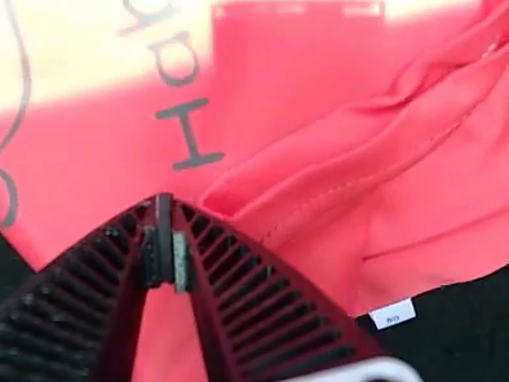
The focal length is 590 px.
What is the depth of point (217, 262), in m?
0.111
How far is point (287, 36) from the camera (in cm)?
15.5
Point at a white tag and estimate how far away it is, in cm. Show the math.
Position in the image: (389, 316)
Opposite edges: (373, 321), (413, 306)
Apparent size = sqrt((413 - 373)**2 + (321 - 306)**2) = 43 px
Actual size ~ 1.4 cm
Depth = focal length * actual size / apparent size = 590 * 1.4 / 43 = 19.2 cm
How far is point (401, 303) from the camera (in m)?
0.189
